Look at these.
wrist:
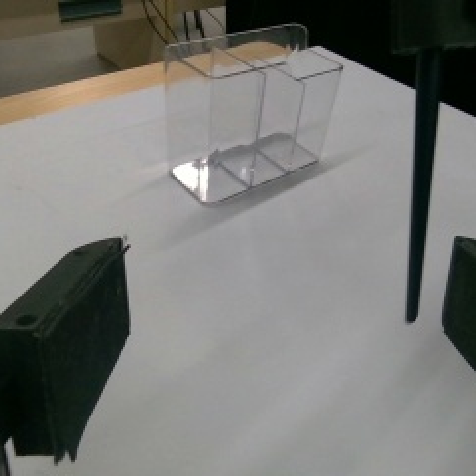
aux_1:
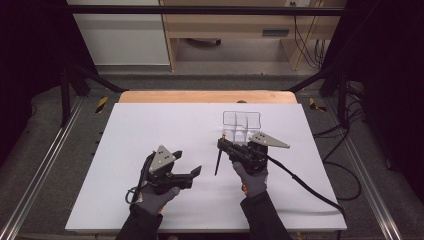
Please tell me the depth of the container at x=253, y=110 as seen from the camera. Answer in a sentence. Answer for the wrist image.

The picture puts the container at x=253, y=110 at a depth of 29.2 centimetres.

